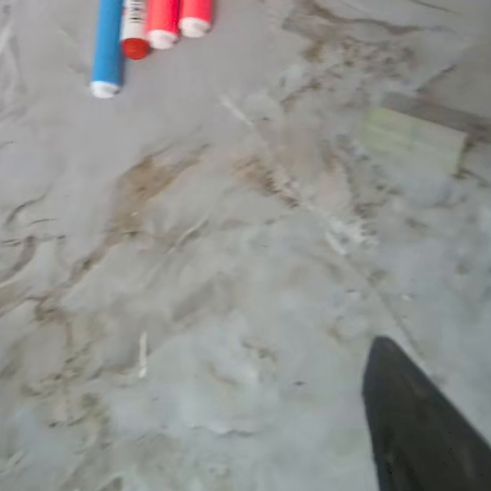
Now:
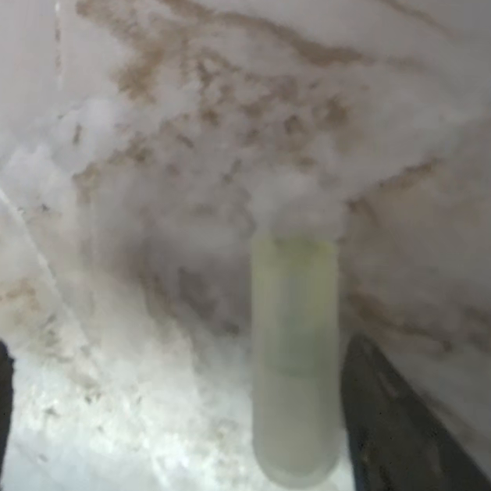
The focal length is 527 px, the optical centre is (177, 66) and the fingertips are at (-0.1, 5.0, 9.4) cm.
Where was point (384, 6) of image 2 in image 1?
[425, 7]
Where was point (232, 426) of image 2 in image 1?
[368, 205]
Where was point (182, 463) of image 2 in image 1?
[342, 230]
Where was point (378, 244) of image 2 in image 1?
[431, 105]
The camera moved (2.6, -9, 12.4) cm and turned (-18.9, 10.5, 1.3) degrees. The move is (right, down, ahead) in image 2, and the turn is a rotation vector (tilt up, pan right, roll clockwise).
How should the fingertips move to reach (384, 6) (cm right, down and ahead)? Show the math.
Match in image 1: (425, 7)
Lens distortion: small
Corrected for the turn = (425, 7) rotated by (18.9, -10.5, -1.3) degrees = (329, -177)
Shift in y = -177 - 6 = -183 px
Pixels from centre = -177 - 66 = -243 px
Depth = (focal length × move down - pixels from centre × move ahead) / shift = (527 × (-9) - (-243) × 12.4) / (-183) = (-4743 - (-3013.2)) / (-183) = -1729.8 / (-183) = 9.5 cm
Right of the camera = (x - centre x) × depth / focal length = (384 - 177) × 9.5 / 527 = 3.7 cm
Down from the camera = (y - centre y) × depth / focal length = (6 - 66) × 9.5 / 527 = -1.1 cm
Offset = (right, down, depth) - fingertips = (3.7, -1.1, 9.5) - (-0.1, 5.0, 9.4) = (3.8, -6.1, 0.1) cm
Is that point where the fingertips would close? no
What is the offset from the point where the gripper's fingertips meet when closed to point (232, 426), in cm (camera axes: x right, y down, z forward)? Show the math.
Match in image 1: (368, 205)
Lens distortion: small
Corrected for the turn = (368, 205) rotated by (18.9, -10.5, -1.3) degrees = (261, 22)
Shift in y = 22 - 426 = -404 px
Pixels from centre = 22 - 66 = -44 px
Depth = (focal length × move down - pixels from centre × move ahead) / shift = (527 × (-9) - (-44) × 12.4) / (-404) = (-4743 - (-545.6)) / (-404) = -4197.4 / (-404) = 10.4 cm
Right of the camera ≈ 1.1 cm
Down from the camera ≈ 6.7 cm
Offset = (right, down, depth) - fingertips = (1.1, 6.7, 10.4) - (-0.1, 5.0, 9.4) = (1.2, 1.7, 1.0) cm
Is that point where the fingertips would close? no
